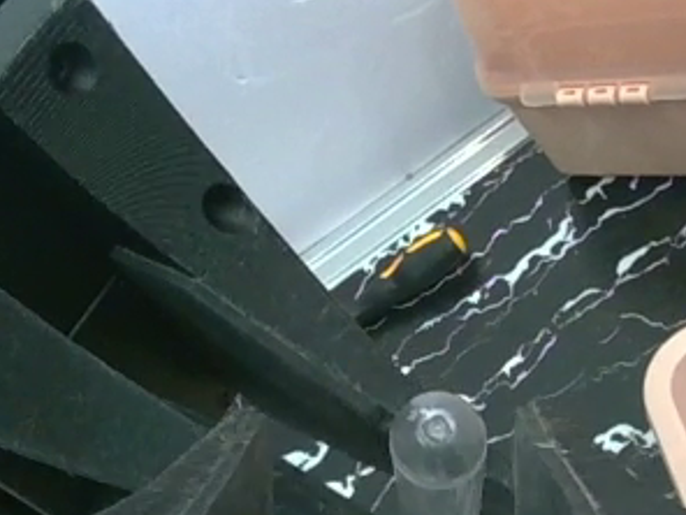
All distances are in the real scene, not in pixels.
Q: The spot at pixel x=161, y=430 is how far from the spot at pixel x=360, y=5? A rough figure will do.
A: 632 mm or so.
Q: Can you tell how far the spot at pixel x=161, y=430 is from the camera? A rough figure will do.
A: The spot at pixel x=161, y=430 sits about 158 mm away.
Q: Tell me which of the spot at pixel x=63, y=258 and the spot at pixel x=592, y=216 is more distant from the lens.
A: The spot at pixel x=592, y=216 is the farther one.
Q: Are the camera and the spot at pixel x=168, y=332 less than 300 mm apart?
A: Yes
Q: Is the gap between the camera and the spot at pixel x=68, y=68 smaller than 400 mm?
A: Yes
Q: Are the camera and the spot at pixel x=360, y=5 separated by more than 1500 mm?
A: No
